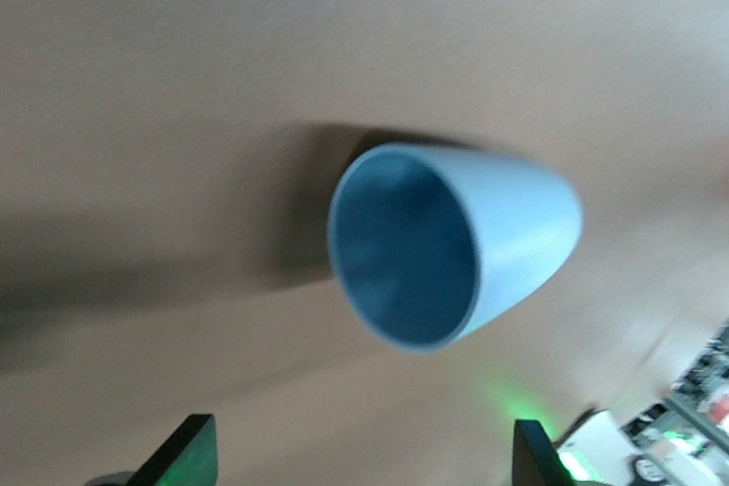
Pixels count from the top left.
[request] How far must I translate sideways so my jaws align with the small light-blue cup?
1. 3.7 centimetres to the right 2. 3.7 centimetres to the left
[reply] 1. 3.7 centimetres to the right
[request] From the tips of the fingers, how far forward along the approach axis is the small light-blue cup, in centimeters?
[reply] 1.1 centimetres.
